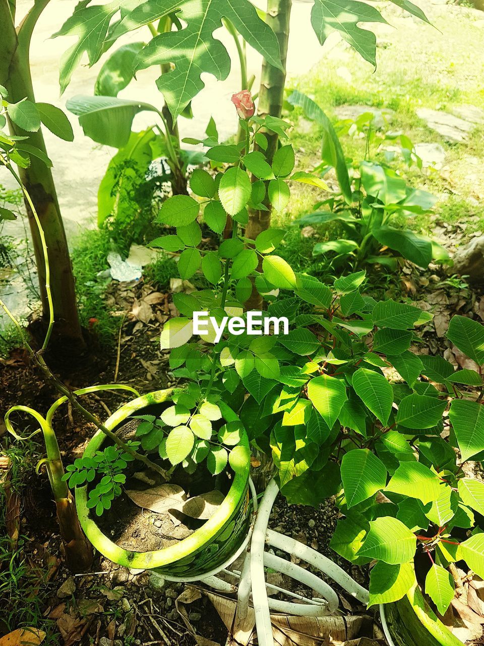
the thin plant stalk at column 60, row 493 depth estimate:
0.990 m
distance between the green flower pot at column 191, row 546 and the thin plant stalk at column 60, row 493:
0.245 m
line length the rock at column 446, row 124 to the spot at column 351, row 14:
2.000 m
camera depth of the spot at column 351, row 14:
0.888 m
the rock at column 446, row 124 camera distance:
2.704 m
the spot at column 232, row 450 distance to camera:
0.954 m
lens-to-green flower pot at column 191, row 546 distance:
0.883 m
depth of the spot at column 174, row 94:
0.816 m
